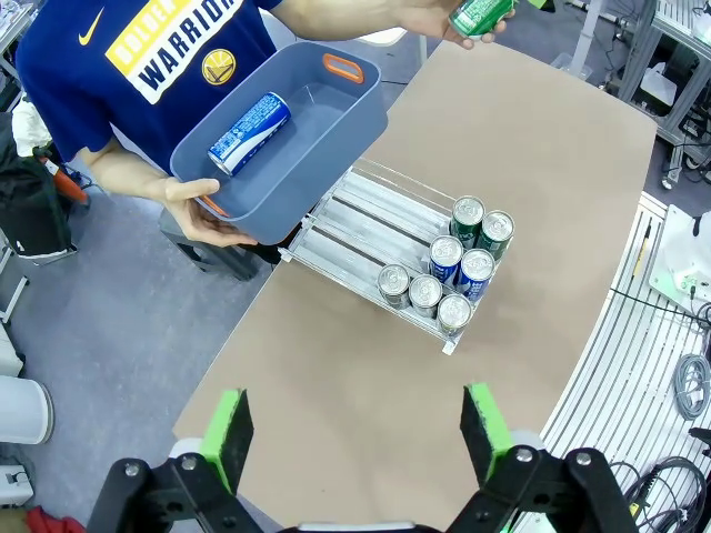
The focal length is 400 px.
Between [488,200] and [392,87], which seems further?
[392,87]

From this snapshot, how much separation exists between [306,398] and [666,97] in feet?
6.809

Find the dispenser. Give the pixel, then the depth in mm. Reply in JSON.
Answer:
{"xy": [367, 227], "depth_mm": 781}

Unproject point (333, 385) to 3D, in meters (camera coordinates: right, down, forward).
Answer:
(-0.043, 0.210, 0.705)

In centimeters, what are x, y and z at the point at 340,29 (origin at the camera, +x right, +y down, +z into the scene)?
(-2.8, -39.4, 57.5)

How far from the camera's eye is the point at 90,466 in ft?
5.099

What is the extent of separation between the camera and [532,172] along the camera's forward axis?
763 mm

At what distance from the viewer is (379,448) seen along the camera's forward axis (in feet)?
2.162

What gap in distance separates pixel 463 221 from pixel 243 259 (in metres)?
1.250

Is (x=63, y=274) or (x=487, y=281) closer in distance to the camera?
(x=487, y=281)

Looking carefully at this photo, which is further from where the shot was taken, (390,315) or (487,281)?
(390,315)

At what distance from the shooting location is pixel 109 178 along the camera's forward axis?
57.4 cm

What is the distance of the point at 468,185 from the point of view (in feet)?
2.548

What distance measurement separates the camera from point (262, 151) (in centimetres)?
57.7

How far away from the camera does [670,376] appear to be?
2.300ft

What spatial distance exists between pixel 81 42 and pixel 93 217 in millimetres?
2043

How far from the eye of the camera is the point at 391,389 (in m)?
0.687

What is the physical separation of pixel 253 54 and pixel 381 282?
0.455 m
